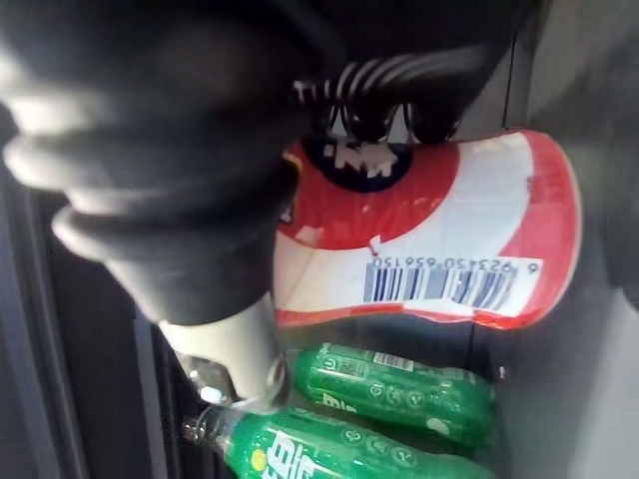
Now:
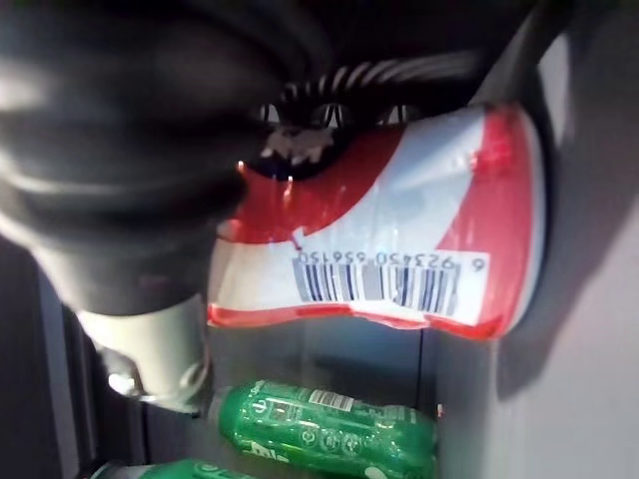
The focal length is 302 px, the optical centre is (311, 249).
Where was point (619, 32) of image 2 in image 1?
out of view
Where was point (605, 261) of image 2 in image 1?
out of view
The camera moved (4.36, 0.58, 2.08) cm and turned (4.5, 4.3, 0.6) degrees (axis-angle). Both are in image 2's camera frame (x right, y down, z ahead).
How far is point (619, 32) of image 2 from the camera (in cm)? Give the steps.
Same point in image 1: out of view, so can't triangulate
Estimated depth: about 5.2 cm
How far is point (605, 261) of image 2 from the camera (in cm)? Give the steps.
Same point in image 1: out of view, so can't triangulate
Estimated depth: about 4.7 cm
